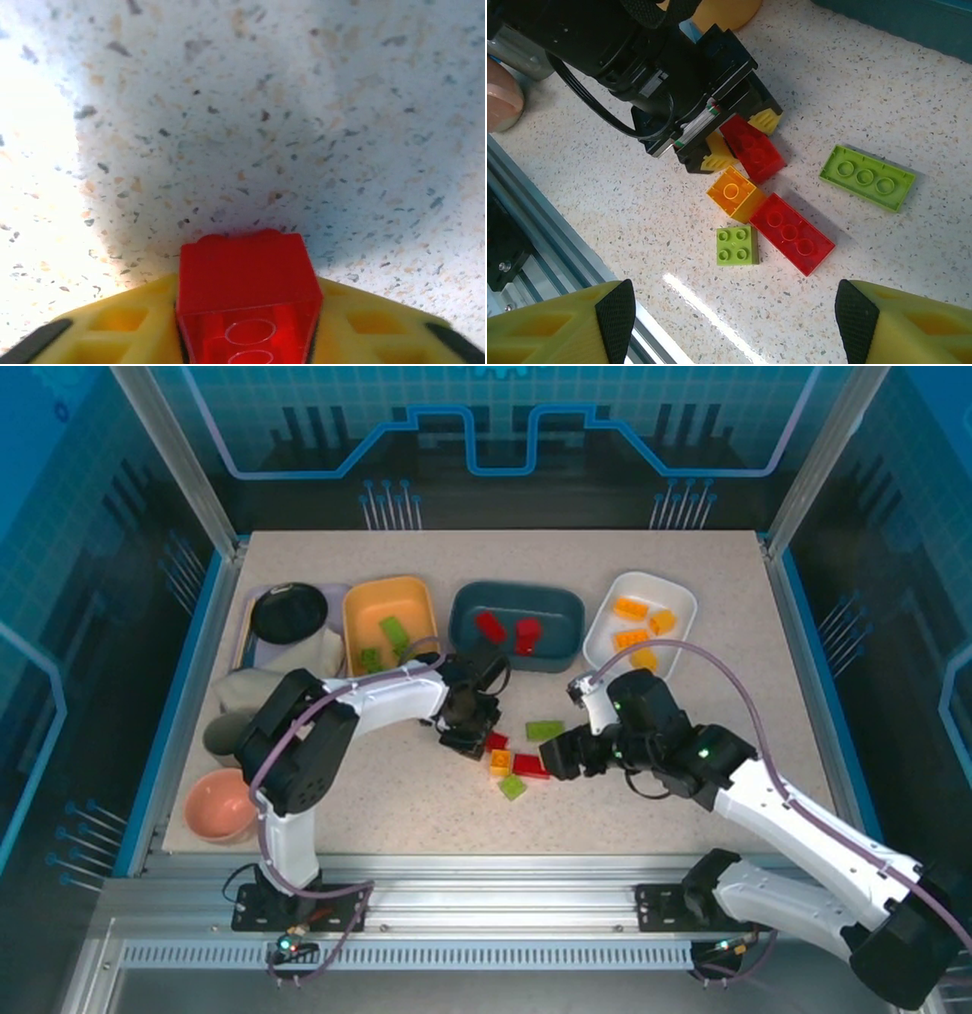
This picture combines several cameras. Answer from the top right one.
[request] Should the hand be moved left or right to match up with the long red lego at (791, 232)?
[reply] Right.
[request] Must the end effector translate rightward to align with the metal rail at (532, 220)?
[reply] No.
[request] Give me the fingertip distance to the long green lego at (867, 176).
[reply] 180 mm.
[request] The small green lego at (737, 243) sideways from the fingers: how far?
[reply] 4 mm right.
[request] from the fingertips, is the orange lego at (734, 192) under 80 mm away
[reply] No.
